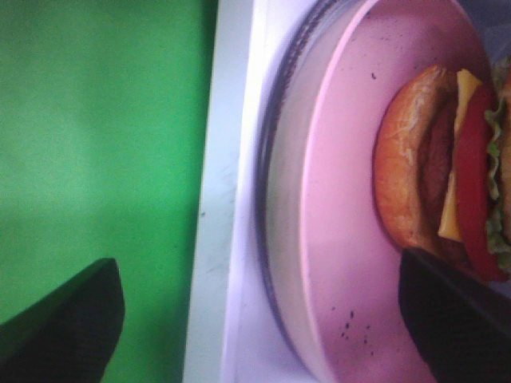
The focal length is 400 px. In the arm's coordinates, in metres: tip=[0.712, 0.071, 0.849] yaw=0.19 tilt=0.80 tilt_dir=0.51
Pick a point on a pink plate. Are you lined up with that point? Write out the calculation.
Pink plate: at (344, 199)
Going straight down, the gripper lands at: (127, 230)
Offset right in the picture ~ 0.083 m
Offset up in the picture ~ 0.010 m
Picture right, in the arm's axes = (cos(yaw), sin(yaw)) = (cos(0.19), sin(0.19)) = (0.982, 0.189)
Picture up, in the arm's axes = (-sin(yaw), cos(yaw)) = (-0.189, 0.982)
Move = offset right * picture right + offset up * picture up = 0.083 * (0.982, 0.189) + 0.010 * (-0.189, 0.982) = (0.080, 0.026) m
Goal = tip + move = (0.712, 0.071) + (0.080, 0.026) = (0.792, 0.097) m
Length of the move = sqrt(0.080**2 + 0.026**2) = 0.084 m
Lined up (within 0.02 m)? 0.084 >= 0.02, so no
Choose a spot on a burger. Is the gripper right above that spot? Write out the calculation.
Burger: at (439, 183)
Going straight down, the gripper lands at: (127, 230)
Offset right in the picture ~ 0.107 m
Offset up in the picture ~ 0.020 m
Picture right, in the arm's axes = (cos(yaw), sin(yaw)) = (cos(0.19), sin(0.19)) = (0.982, 0.189)
Picture up, in the arm's axes = (-sin(yaw), cos(yaw)) = (-0.189, 0.982)
Move = offset right * picture right + offset up * picture up = 0.107 * (0.982, 0.189) + 0.020 * (-0.189, 0.982) = (0.101, 0.040) m
Goal = tip + move = (0.712, 0.071) + (0.101, 0.040) = (0.813, 0.111) m
Length of the move = sqrt(0.101**2 + 0.040**2) = 0.109 m
Lined up (within 0.02 m)? 0.109 >= 0.02, so no
